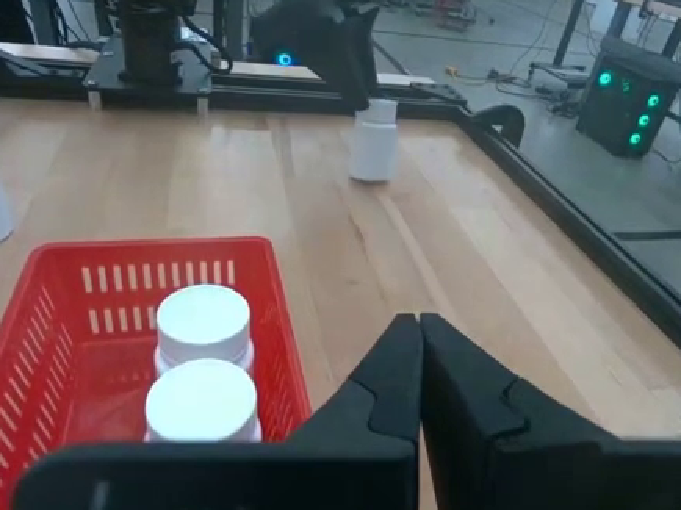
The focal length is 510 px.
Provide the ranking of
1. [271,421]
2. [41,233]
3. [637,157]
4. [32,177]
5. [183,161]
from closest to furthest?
[271,421] → [41,233] → [32,177] → [183,161] → [637,157]

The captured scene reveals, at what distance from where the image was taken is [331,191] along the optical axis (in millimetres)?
450

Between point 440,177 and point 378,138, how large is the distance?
0.087 meters

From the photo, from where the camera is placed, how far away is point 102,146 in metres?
0.468

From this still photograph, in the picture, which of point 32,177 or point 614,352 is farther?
point 32,177

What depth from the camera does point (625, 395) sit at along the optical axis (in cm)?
28.1

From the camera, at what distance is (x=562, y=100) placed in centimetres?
365.6

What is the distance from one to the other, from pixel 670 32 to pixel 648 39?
5.70 inches

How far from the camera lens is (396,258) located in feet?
1.233

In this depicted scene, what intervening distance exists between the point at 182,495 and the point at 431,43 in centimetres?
440.3

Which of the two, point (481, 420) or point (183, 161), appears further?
point (183, 161)

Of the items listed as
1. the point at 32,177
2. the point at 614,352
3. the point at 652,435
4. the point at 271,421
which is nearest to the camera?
the point at 271,421

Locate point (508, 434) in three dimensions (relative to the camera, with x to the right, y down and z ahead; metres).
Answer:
(0.020, 0.021, 0.059)

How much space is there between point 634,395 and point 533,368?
0.059 metres

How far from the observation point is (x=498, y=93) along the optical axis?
3597 millimetres

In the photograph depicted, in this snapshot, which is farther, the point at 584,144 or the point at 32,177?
the point at 584,144

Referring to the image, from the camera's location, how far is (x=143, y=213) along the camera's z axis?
0.385 meters

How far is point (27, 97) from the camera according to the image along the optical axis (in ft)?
1.750

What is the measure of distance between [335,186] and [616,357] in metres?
0.265

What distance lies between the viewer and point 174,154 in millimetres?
472

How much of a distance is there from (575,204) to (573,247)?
50mm

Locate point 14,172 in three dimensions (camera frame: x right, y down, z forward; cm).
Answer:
(-25.3, -6.4, 41.1)

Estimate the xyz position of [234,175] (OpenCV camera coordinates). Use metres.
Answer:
(-0.092, -0.069, 0.453)
